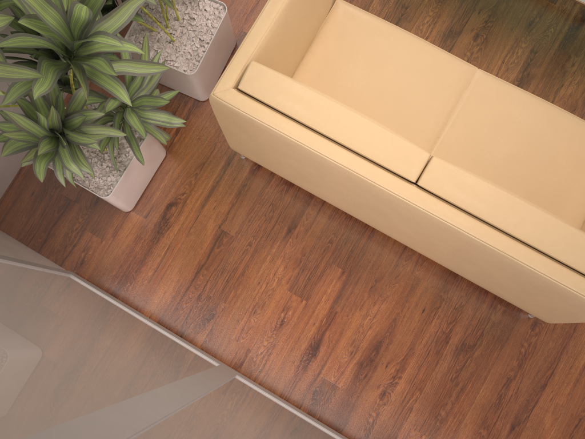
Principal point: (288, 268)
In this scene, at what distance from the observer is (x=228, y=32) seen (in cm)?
271

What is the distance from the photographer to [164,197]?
2805 millimetres

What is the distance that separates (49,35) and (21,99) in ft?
1.06

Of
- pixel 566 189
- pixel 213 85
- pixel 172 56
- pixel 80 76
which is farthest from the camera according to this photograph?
pixel 213 85

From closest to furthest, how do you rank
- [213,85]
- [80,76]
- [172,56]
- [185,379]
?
[80,76]
[185,379]
[172,56]
[213,85]

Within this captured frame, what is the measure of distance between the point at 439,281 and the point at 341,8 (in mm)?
1453

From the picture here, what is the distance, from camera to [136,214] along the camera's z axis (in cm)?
280

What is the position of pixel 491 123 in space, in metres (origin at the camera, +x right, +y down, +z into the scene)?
(0.94, -0.67, 2.32)

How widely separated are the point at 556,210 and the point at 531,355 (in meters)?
0.78

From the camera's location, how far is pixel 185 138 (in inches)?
112

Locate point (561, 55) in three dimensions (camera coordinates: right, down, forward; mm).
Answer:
(1506, -1172, 2779)

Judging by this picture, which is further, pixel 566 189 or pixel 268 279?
pixel 268 279

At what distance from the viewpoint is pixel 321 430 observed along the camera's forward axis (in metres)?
2.43

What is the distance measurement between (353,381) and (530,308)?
36.5 inches

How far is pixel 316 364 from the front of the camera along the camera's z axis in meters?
2.65

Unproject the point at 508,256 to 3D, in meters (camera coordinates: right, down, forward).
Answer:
(0.82, -0.05, 1.88)

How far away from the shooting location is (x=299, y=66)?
2.44 meters

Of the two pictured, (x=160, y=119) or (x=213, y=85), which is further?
(x=213, y=85)

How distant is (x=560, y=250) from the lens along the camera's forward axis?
6.05 ft

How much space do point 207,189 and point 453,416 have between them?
1775 mm

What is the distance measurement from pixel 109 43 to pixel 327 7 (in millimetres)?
1402

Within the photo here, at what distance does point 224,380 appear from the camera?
2.23 metres

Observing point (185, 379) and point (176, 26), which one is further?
point (176, 26)
